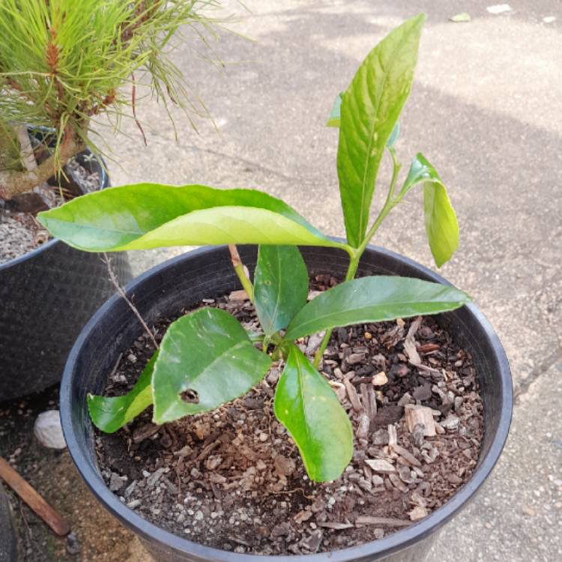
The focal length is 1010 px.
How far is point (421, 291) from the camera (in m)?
0.48
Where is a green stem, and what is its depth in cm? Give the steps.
Pixel: (364, 246)
Endpoints: (315, 366), (394, 151)
Span in the image = sqrt((394 - 315)^2 + (366 - 151)^2) = 229 px
Physical span: about 11.6 cm
Depth = focal length * physical span / span in the image = 1010 * 11.6 / 229 = 51.2 cm
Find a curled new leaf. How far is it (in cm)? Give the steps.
Pixel: (177, 219)
Endpoints: (37, 217), (345, 246)
Span in the image = sqrt((345 - 37)^2 + (246 - 217)^2) = 309 px
Physical span: about 14.2 cm
Depth = focal length * physical span / span in the image = 1010 * 14.2 / 309 = 46.4 cm
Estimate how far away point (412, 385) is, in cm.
63.4
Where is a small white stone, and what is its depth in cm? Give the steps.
Pixel: (49, 430)
Endpoints: (44, 411), (55, 448)
Span in the image = sqrt((55 - 44)^2 + (448 - 411)^2) = 39 px
Physical span: about 2.9 cm
Depth = focal length * physical span / span in the image = 1010 * 2.9 / 39 = 75.1 cm
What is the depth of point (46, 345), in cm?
73.8
